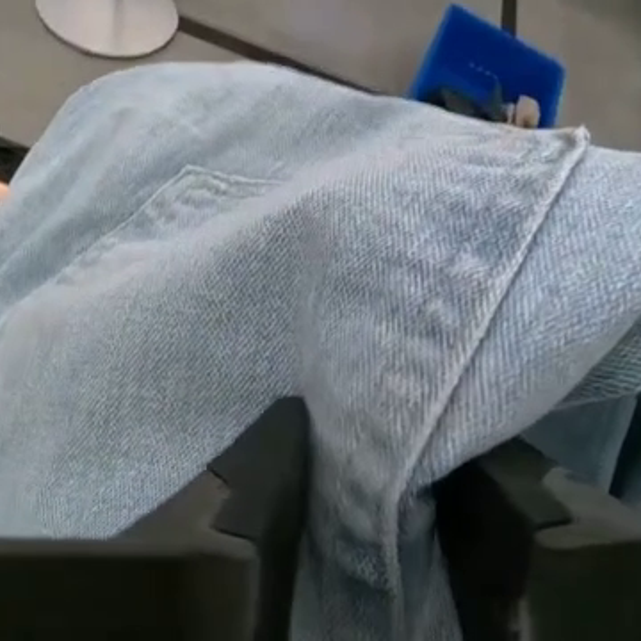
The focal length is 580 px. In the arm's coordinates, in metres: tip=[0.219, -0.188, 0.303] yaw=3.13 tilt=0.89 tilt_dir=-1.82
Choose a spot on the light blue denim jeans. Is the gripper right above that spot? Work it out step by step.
Light blue denim jeans: at (310, 267)
Going straight down, the gripper lands at: (354, 420)
Offset right in the picture ≈ -0.013 m
Offset up in the picture ≈ 0.023 m
Picture right, in the arm's axes = (cos(yaw), sin(yaw)) = (cos(3.13), sin(3.13)) = (-1.000, 0.012)
Picture up, in the arm's axes = (-sin(yaw), cos(yaw)) = (-0.012, -1.000)
Move = offset right × picture right + offset up × picture up = -0.013 × (-1.000, 0.012) + 0.023 × (-0.012, -1.000) = (0.013, -0.023) m
Target = tip + move = (0.219, -0.188) + (0.013, -0.023) = (0.232, -0.211) m
Distance to move = √(0.013² + (-0.023)²) = 0.026 m
Lined up (within 0.02 m)? 0.026 ≥ 0.02, so no
